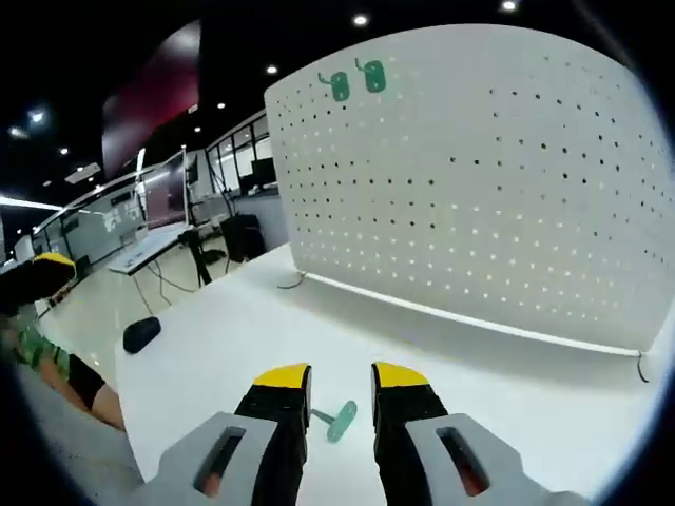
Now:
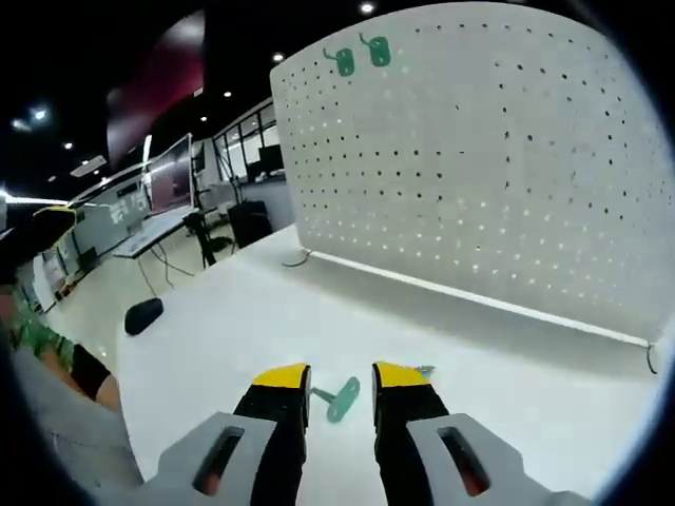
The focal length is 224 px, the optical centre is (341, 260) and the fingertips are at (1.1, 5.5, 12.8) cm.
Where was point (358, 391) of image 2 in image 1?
[356, 413]
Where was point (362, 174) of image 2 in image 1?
[355, 200]
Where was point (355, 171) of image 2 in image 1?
[349, 197]
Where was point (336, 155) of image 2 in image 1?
[331, 181]
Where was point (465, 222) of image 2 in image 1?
[457, 250]
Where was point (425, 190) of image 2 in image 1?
[418, 218]
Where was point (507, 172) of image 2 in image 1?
[499, 200]
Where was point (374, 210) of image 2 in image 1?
[368, 236]
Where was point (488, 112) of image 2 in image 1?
[482, 140]
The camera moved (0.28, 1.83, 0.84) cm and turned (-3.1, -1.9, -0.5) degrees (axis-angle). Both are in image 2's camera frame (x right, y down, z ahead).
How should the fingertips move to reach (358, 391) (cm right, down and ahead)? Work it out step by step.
In image 1: (356, 413)
Lens distortion: too large to triangulate
Estimated depth ≈ 17.2 cm
Right of the camera ≈ 1.6 cm
Down from the camera ≈ 11.5 cm
Offset = (right, down, depth) − fingertips = (1.6, 11.5, 17.2) − (1.1, 5.5, 12.8) = (0.5, 6.0, 4.4) cm
If I closed now, would that point be between the fingertips? no
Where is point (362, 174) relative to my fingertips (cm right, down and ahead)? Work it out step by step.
In image 1: (355, 200)
Lens distortion: too large to triangulate
Estimated depth ≈ 28.0 cm
Right of the camera ≈ 2.8 cm
Down from the camera ≈ -11.4 cm
Offset = (right, down, depth) − fingertips = (2.8, -11.4, 28.0) − (1.1, 5.5, 12.8) = (1.7, -16.9, 15.2) cm
If I closed now, would that point be between the fingertips? no
